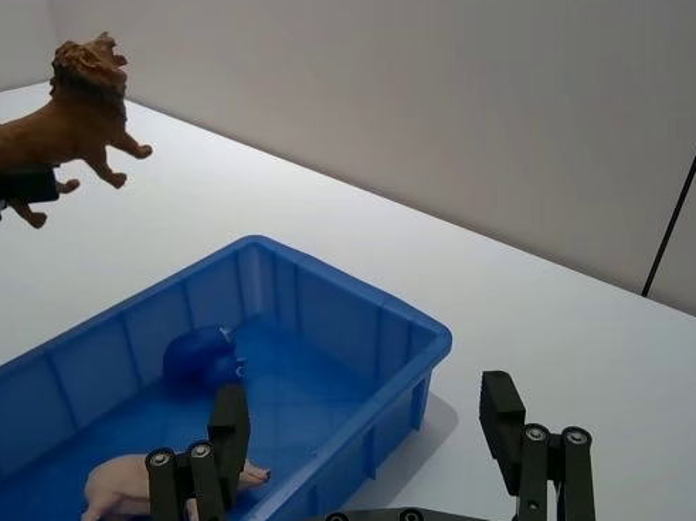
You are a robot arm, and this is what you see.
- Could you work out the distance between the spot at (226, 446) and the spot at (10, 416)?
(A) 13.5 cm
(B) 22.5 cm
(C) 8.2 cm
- B
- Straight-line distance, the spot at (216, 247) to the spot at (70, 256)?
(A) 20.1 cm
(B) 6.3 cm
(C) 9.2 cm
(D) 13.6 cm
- D
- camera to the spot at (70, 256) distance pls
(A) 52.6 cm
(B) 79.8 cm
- A
